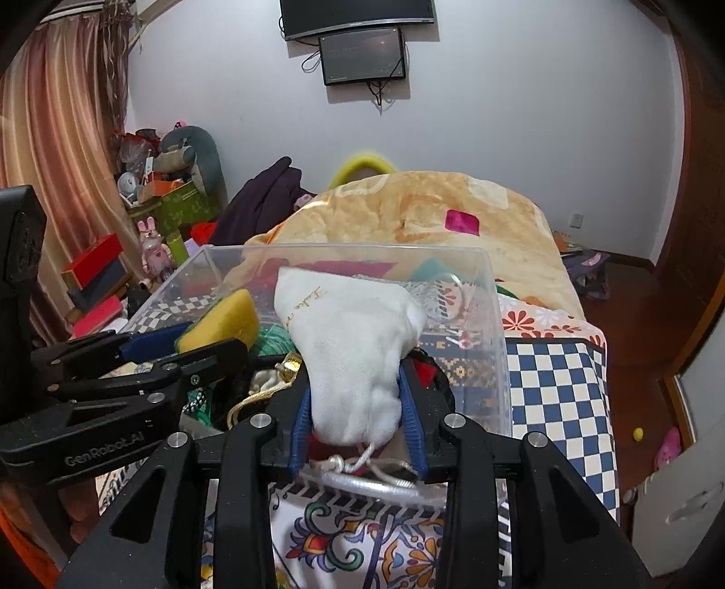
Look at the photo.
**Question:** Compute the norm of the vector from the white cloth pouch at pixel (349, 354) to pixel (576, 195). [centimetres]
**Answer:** The distance separating the white cloth pouch at pixel (349, 354) and pixel (576, 195) is roughly 177.3 centimetres.

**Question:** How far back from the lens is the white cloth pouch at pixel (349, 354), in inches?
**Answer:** In this image, the depth of the white cloth pouch at pixel (349, 354) is roughly 4.2 inches.

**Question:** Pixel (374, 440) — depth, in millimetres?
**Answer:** The camera sees pixel (374, 440) at a depth of 96 millimetres.

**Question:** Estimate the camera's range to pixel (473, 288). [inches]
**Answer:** The camera is separated from pixel (473, 288) by 7.7 inches.

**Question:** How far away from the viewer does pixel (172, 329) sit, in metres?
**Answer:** Pixel (172, 329) is at a depth of 0.156 metres.

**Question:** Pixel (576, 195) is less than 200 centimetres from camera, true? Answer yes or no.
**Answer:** yes

